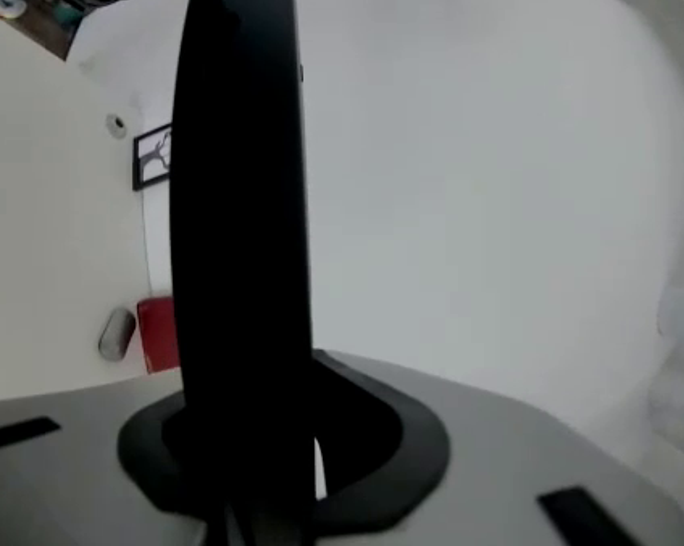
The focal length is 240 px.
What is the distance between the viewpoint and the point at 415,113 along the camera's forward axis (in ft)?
1.40

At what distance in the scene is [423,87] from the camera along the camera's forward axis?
42.3 centimetres

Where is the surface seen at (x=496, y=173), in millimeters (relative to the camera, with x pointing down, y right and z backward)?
(-183, 310, -431)

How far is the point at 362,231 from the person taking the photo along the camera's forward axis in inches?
17.45

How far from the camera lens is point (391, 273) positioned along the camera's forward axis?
0.45 m

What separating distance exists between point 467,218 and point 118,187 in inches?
28.03

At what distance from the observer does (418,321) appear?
447 mm

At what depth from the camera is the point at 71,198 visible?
24.8 centimetres

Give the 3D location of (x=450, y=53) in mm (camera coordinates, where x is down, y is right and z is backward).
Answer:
(-478, 276, -415)

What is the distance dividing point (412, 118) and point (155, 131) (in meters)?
0.59

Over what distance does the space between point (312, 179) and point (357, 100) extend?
7.75 inches

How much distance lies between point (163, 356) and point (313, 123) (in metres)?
0.56

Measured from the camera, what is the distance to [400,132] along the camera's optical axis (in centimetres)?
43.1

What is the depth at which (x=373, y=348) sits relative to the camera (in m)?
0.45

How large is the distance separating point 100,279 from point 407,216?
22.40 inches

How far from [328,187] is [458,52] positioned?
45.8cm

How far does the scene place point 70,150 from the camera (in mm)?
234

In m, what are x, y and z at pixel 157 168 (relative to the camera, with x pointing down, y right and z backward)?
(-0.231, -0.415, -0.418)
